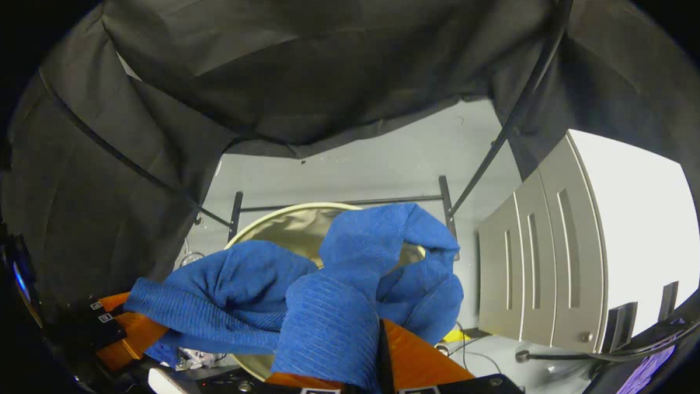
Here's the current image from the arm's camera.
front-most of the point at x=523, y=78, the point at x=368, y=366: The point at x=368, y=366.
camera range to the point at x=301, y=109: 90.5 cm.
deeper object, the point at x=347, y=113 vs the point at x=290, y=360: The point at x=347, y=113.
